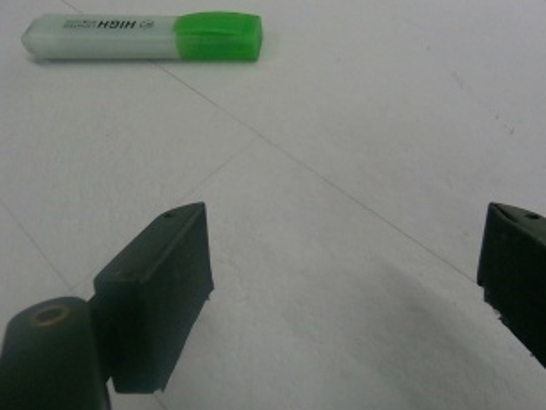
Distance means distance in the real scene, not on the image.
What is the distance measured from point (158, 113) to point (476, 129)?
14.4 centimetres

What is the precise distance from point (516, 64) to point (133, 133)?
18.7 centimetres

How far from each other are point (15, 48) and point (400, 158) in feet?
0.70

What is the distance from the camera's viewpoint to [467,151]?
0.15 metres

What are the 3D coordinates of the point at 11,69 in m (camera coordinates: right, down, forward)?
(-0.136, -0.071, 0.213)

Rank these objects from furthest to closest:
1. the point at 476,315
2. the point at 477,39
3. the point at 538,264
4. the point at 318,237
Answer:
the point at 477,39, the point at 318,237, the point at 476,315, the point at 538,264

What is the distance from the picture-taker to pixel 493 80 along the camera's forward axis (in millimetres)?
175

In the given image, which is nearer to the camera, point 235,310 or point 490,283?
point 490,283

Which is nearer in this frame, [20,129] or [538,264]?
[538,264]

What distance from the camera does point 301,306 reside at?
0.13 m

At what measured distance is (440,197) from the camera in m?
0.14

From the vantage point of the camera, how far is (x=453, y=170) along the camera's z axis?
15.1cm

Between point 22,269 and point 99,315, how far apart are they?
103 mm

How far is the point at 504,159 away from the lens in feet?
0.49

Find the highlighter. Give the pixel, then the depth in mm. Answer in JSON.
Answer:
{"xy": [144, 37], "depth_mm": 195}

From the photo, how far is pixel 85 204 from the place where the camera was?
6.38 inches

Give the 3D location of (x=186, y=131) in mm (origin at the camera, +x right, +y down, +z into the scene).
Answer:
(-38, -33, 177)

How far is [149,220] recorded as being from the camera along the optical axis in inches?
6.08
